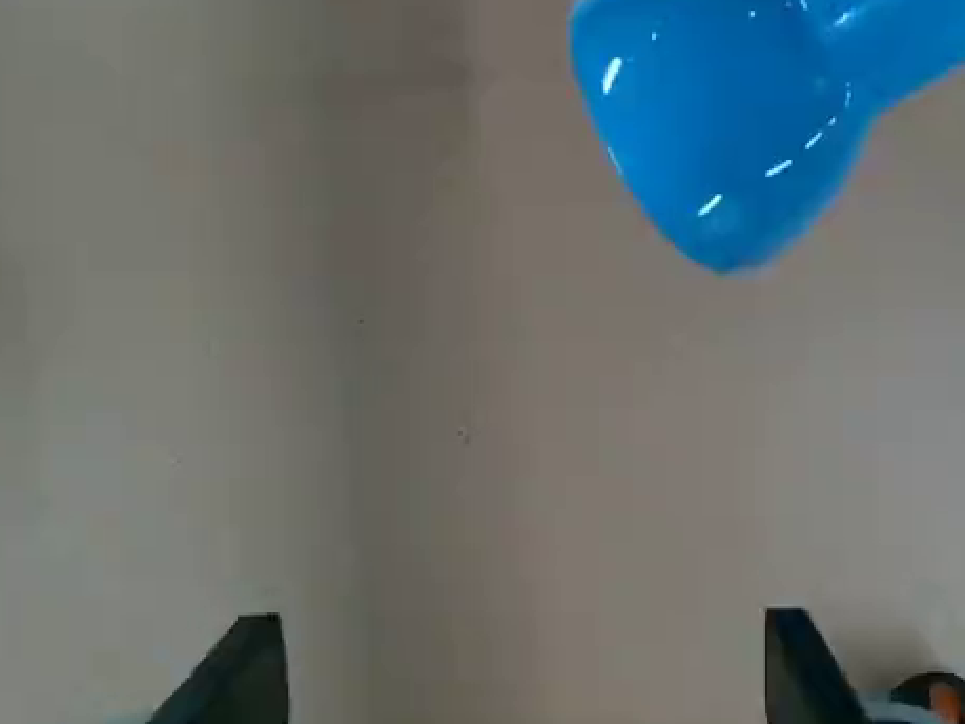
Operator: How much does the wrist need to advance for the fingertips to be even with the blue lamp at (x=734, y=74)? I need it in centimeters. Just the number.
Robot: 8.6
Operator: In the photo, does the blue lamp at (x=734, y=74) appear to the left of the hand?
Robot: no
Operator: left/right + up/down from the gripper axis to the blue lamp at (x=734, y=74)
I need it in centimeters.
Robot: right: 5.2, up: 11.7
